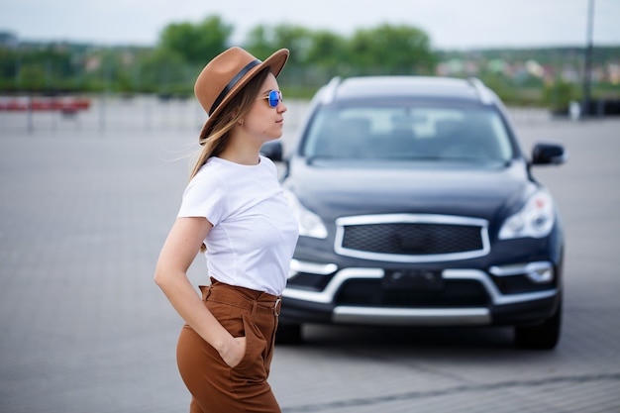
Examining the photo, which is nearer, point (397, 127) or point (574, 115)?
point (397, 127)

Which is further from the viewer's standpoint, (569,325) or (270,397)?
(569,325)

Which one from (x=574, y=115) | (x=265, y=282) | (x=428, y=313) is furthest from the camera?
(x=574, y=115)

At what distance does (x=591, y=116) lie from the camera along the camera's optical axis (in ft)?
173

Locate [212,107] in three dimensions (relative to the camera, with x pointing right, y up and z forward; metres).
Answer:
(-0.28, 0.28, 2.77)

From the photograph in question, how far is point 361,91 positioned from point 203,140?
5.03 meters

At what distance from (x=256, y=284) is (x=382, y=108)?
4.89 metres

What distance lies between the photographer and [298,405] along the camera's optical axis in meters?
5.08

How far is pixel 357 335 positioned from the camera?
6727mm

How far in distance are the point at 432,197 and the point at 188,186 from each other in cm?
346

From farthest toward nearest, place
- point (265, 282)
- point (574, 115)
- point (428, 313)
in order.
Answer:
point (574, 115) → point (428, 313) → point (265, 282)

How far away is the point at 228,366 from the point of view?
2.65m

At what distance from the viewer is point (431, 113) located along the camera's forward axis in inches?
291

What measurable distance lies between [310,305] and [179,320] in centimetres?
174

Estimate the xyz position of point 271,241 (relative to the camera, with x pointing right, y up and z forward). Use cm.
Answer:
(-10, -10, 269)

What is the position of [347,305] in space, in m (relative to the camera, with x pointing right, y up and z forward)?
(0.22, -0.58, 5.71)

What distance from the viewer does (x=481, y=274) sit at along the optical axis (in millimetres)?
5668

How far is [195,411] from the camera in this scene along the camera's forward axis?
2805 mm

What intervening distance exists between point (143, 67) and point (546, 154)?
50.6 meters

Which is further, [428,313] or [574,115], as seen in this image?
[574,115]

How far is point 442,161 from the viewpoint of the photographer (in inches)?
272

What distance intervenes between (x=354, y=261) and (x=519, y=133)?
105ft

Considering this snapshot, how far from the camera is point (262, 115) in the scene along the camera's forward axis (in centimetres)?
273
